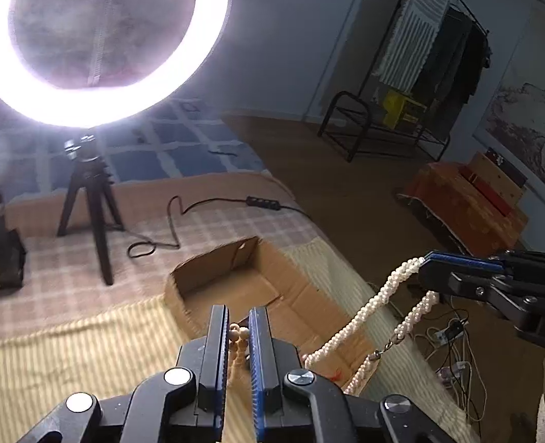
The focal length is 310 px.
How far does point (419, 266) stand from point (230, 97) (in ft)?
6.06

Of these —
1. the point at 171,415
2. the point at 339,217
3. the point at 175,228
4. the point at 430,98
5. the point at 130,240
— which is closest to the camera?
the point at 171,415

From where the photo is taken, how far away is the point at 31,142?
0.56 meters

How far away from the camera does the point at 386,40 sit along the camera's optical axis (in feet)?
5.22

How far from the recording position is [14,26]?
16.2cm

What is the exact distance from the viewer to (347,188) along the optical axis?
1630 millimetres

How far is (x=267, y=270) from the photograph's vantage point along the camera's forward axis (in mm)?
474

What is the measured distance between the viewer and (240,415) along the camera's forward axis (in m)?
0.31

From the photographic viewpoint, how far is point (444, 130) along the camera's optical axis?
2.30 meters

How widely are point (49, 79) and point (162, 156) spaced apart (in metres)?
0.47

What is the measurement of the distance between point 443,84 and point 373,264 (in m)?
1.53

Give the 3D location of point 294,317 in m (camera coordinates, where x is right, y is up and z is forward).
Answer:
(0.034, -0.140, 0.447)

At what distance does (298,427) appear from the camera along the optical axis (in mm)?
64

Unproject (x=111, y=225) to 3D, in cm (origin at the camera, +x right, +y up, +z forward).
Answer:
(-26.0, -0.5, 46.3)

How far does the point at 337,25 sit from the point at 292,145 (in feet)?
3.04

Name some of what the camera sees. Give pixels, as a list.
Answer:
- metal clasp (384, 350)
- pearl rope (363, 317)

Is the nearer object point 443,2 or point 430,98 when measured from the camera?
point 443,2

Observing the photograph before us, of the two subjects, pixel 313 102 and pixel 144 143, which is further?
pixel 313 102
